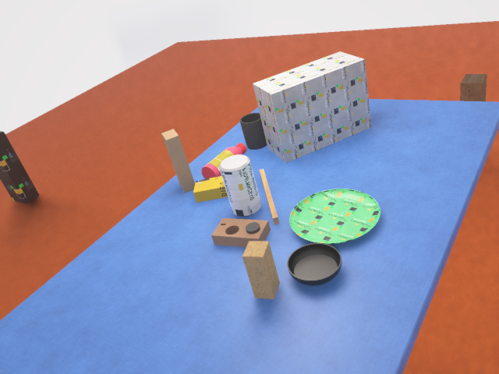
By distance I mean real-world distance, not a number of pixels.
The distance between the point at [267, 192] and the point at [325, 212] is 5.9 inches.
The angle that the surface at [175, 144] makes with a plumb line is 0°.
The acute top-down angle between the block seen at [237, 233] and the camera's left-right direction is 22°.
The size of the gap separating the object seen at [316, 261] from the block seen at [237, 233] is 3.3 inches.
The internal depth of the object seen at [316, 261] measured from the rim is 0.7 inches.
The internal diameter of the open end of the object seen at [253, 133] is 2.2 inches.
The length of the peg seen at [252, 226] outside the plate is 0.3 inches.
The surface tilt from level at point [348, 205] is 0°.
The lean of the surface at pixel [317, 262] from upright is 90°.
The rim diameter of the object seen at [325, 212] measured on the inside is 6.9 inches.
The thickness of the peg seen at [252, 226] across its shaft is 1.1 inches.
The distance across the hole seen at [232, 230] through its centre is 1.1 inches.
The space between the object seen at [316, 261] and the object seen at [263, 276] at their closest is 0.8 inches.
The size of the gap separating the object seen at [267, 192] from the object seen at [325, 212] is 1.0 inches.
